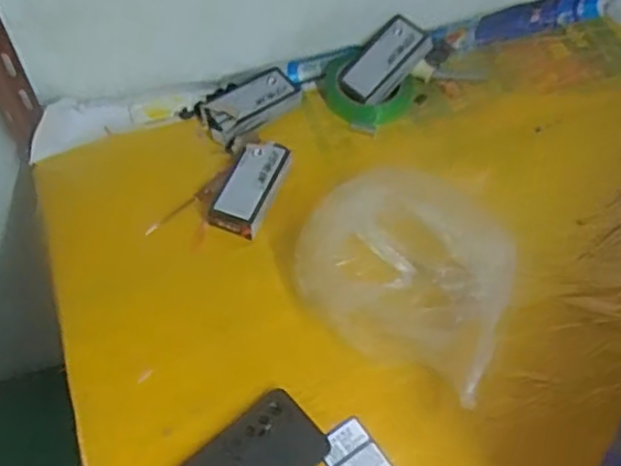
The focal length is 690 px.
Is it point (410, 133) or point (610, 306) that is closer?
point (610, 306)

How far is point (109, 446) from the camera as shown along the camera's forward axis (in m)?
0.613

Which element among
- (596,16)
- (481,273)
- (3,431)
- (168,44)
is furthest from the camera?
(3,431)

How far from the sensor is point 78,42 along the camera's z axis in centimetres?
72.5

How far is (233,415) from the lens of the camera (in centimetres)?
63.5

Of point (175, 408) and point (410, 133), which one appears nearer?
point (175, 408)

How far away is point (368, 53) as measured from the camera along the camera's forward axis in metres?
0.823

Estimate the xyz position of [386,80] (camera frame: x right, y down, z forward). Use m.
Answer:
(0.090, -0.181, 0.813)

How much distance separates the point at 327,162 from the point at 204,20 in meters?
0.207

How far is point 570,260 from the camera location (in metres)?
0.731

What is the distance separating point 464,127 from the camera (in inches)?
32.47

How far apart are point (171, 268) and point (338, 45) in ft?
1.145

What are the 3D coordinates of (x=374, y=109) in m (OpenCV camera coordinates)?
(0.077, -0.148, 0.827)

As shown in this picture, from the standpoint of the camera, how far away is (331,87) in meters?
0.840

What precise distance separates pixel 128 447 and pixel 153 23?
432 millimetres

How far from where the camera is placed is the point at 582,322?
2.273 feet

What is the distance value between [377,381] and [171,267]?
0.789 ft

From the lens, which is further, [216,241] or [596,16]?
[596,16]

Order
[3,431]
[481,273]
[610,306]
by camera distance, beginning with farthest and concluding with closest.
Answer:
[3,431]
[610,306]
[481,273]

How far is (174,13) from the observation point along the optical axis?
73.3cm

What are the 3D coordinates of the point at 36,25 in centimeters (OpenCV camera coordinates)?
(-27.1, -20.5, 68.6)

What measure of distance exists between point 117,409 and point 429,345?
11.49 inches

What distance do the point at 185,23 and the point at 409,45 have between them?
260 millimetres
